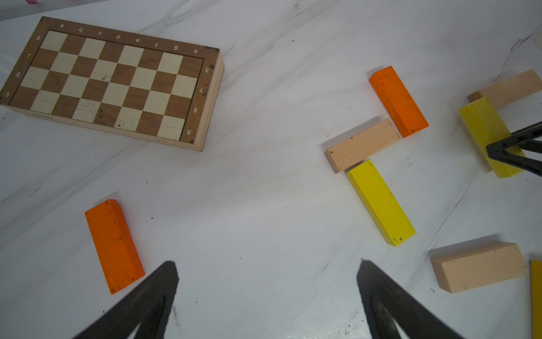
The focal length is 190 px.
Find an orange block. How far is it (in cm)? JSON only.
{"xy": [111, 237], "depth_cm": 20.4}
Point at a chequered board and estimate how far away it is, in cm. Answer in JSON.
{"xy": [110, 84], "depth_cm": 22.6}
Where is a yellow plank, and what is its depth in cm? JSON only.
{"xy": [369, 185], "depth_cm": 21.8}
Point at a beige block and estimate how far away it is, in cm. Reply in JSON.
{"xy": [486, 265], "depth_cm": 20.1}
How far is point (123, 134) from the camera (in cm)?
23.1
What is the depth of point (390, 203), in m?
0.21
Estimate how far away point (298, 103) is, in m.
0.26
